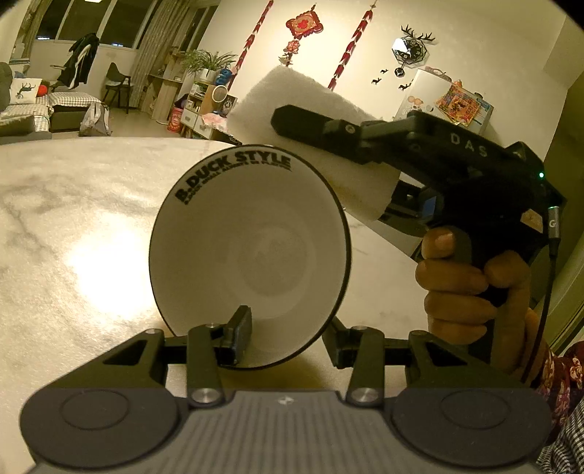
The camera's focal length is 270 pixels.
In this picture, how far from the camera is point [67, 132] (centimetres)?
195.4 centimetres
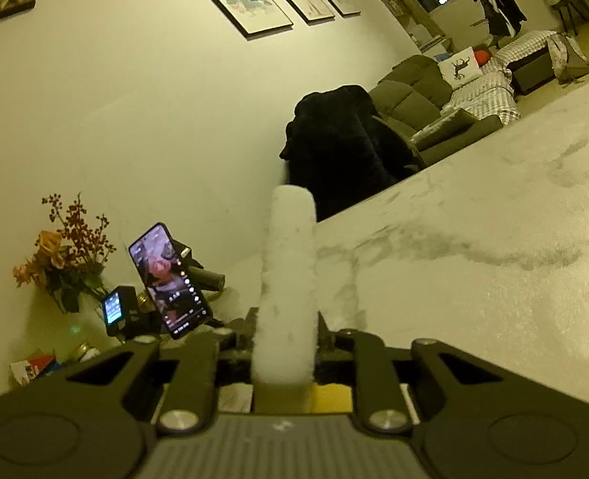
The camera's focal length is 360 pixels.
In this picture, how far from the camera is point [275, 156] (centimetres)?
146.5 centimetres
